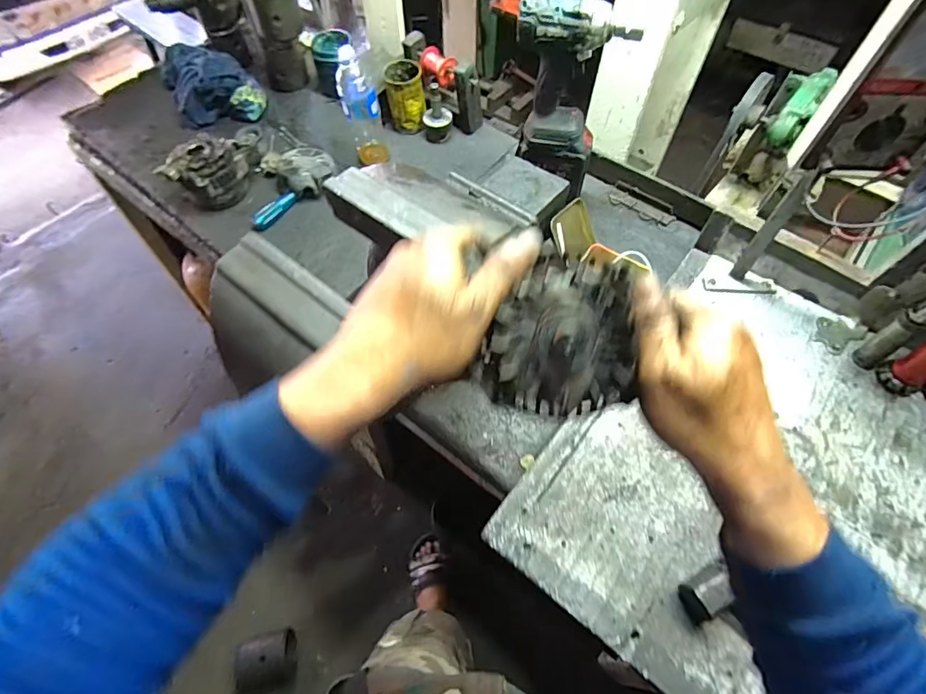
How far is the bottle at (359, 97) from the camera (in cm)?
84.8
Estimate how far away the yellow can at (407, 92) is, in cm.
94.0
